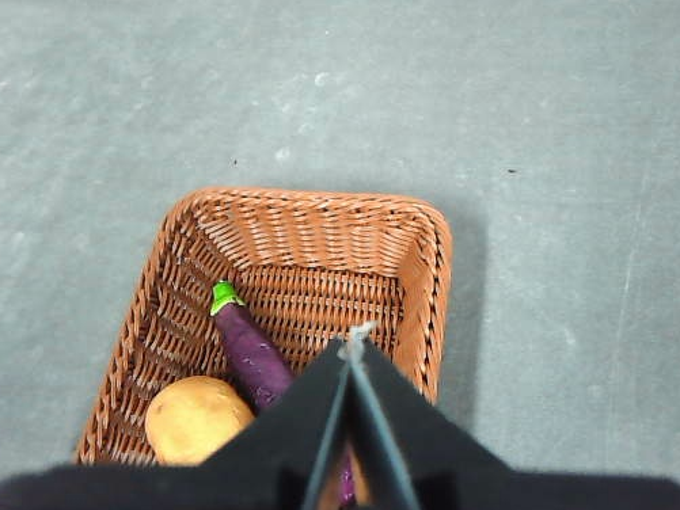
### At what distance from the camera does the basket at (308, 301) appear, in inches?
16.9 inches

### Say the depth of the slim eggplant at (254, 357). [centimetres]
37.2 centimetres

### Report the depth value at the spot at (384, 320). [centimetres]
41.4 centimetres

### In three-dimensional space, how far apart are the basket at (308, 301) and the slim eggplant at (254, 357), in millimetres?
70 millimetres

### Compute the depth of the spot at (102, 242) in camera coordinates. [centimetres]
49.3 centimetres

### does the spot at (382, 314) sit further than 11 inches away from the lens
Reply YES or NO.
YES

